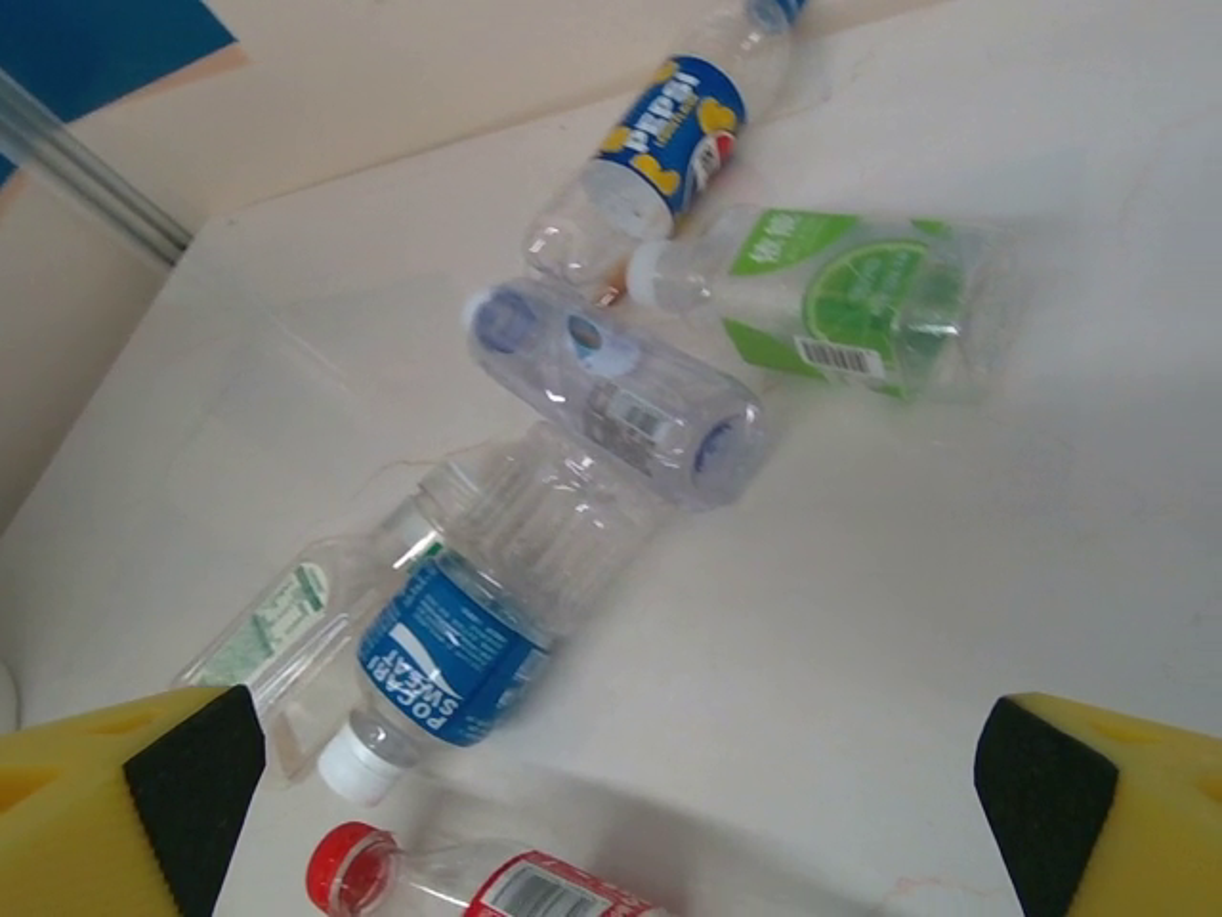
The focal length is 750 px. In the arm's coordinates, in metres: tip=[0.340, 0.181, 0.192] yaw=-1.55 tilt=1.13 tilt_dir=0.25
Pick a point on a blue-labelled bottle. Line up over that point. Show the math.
Blue-labelled bottle: pixel (461, 652)
Where the gripper would land: (868, 875)
Offset right in the image ~ -0.121 m
Offset up in the image ~ 0.071 m
Image right, in the arm's axes = (cos(yaw), sin(yaw)) = (cos(-1.55), sin(-1.55)) = (0.021, -1.000)
Image up, in the arm's axes = (-sin(yaw), cos(yaw)) = (1.000, 0.021)
Move = offset right * image right + offset up * image up = -0.121 * (0.021, -1.000) + 0.071 * (1.000, 0.021) = (0.068, 0.122) m
New position = tip + move = (0.340, 0.181) + (0.068, 0.122) = (0.408, 0.303) m
Length of the move = sqrt(0.068**2 + 0.122**2) = 0.140 m
Lined up to begin with (within 0.02 m)? 0.140 >= 0.02, so no
